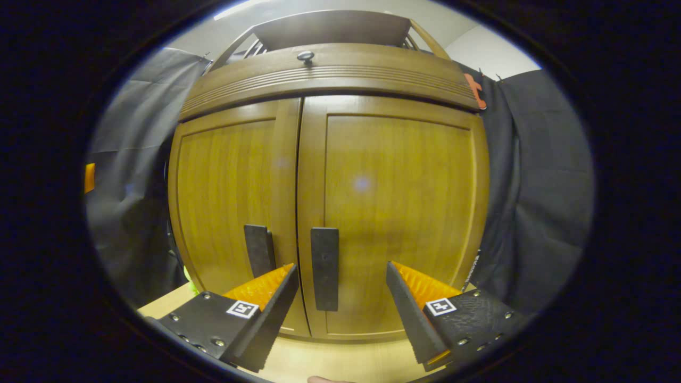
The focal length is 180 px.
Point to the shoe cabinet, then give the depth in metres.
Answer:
[330, 213], 0.209 metres

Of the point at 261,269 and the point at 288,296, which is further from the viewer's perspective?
the point at 261,269

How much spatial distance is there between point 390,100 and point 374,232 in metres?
0.20

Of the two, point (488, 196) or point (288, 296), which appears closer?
point (288, 296)

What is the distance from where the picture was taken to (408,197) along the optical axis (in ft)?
0.67

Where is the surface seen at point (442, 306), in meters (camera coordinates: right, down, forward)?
(0.056, 0.070, 0.062)

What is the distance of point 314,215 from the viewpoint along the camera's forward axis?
21.0 cm

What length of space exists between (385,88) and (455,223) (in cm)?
23.7

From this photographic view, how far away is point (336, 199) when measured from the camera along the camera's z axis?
20.7 cm

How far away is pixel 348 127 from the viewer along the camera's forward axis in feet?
0.65

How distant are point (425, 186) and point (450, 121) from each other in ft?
0.40

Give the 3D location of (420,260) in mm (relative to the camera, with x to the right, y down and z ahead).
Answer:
(113, 107, 211)

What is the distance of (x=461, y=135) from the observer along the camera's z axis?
189 mm

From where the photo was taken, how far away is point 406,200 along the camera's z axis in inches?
8.03

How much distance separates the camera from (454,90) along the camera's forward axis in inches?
7.05

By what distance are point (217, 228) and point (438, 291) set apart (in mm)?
298

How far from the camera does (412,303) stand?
0.08 metres
